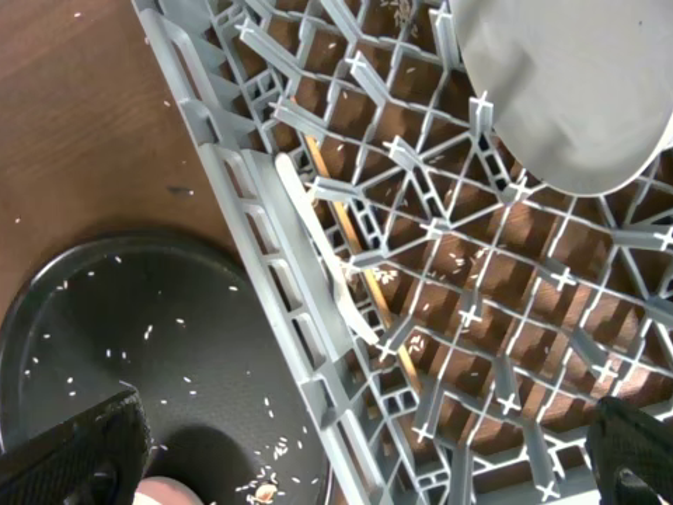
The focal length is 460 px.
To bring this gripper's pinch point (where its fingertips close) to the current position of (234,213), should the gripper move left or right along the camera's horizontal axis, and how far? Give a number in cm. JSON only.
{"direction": "left", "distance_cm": 6.8}

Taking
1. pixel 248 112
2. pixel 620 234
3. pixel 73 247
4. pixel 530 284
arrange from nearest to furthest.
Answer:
pixel 620 234 → pixel 530 284 → pixel 248 112 → pixel 73 247

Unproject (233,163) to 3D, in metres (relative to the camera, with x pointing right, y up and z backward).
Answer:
(-0.067, 0.059, -0.304)

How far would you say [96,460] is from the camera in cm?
8.0

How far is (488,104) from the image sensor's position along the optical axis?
0.24m

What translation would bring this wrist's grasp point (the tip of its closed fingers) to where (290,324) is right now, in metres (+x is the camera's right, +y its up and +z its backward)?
(-0.033, -0.011, -0.192)

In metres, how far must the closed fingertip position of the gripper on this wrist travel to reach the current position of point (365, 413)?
0.27

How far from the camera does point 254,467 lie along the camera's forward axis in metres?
0.41

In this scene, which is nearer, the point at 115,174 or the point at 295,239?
the point at 295,239

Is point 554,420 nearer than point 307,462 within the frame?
Yes

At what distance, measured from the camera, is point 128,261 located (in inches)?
16.92

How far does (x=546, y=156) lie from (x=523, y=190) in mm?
37

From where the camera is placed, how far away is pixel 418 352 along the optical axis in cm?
35.5

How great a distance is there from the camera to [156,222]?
0.42 metres

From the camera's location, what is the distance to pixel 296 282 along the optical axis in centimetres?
31.5

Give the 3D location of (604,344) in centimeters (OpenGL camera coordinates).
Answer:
(19.2, -6.6, -31.4)

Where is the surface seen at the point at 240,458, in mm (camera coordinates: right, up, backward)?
(-84, -182, -408)

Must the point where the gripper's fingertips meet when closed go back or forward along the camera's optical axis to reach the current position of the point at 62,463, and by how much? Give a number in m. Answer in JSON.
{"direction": "back", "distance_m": 0.023}

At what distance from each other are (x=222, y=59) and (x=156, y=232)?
0.16 m

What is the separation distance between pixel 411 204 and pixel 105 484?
285 millimetres

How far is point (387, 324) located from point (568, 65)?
21.2 cm

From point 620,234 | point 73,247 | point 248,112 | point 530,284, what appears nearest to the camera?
point 620,234

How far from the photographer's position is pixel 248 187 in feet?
1.02

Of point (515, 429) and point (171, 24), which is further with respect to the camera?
point (515, 429)

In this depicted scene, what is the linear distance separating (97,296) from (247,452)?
0.20 metres

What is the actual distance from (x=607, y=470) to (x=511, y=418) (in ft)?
0.89

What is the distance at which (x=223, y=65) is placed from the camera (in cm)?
37.5
